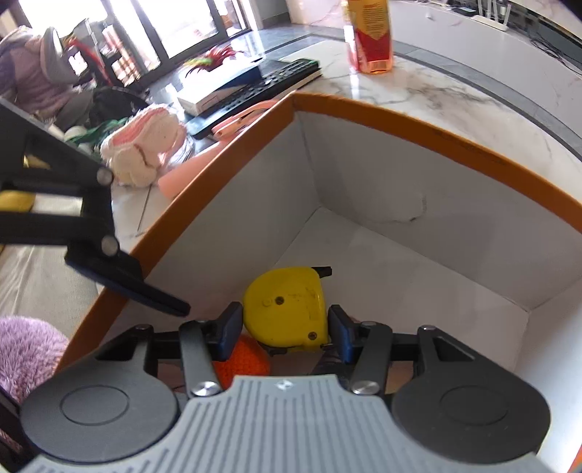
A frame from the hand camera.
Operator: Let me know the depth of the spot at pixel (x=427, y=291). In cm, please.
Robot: It's 17.5 cm away.
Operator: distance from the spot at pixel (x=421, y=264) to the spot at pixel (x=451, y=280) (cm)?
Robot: Best guess: 2.6 cm.
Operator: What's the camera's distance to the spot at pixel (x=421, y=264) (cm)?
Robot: I'd say 18.5 cm.
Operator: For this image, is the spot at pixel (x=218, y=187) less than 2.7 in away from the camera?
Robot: no
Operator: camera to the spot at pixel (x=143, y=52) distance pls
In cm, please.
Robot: I'd estimate 156.9 cm.
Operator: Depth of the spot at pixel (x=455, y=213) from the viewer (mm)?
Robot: I'd estimate 134 mm.
